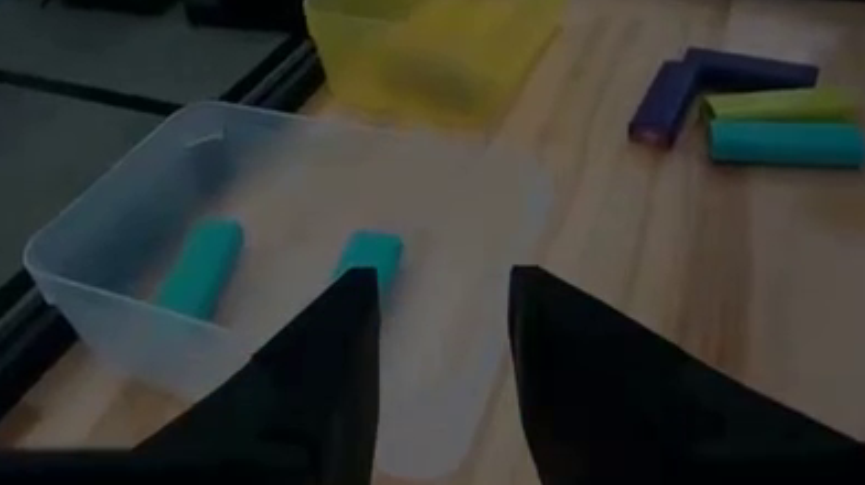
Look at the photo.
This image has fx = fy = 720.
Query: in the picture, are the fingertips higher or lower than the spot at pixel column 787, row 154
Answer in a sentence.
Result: The fingertips are lower in the picture.
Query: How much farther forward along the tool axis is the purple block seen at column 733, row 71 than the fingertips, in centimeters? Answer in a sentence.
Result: The forward offset of the purple block seen at column 733, row 71 from the gripper's fingertips along the gripper's axis is 33.5 cm.
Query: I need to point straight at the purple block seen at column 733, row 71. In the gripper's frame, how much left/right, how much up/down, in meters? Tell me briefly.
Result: Go 0.204 m to the right and 0.034 m down.
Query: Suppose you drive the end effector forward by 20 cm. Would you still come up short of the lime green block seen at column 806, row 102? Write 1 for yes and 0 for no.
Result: 1
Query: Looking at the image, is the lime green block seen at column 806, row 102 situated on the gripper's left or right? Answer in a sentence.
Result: To reach the lime green block seen at column 806, row 102, the hand has to go right.
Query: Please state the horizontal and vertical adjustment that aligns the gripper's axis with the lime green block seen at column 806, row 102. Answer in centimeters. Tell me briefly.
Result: It's 22.5 cm to the right and 4.2 cm down.
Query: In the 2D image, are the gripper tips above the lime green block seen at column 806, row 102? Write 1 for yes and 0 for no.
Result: 0.
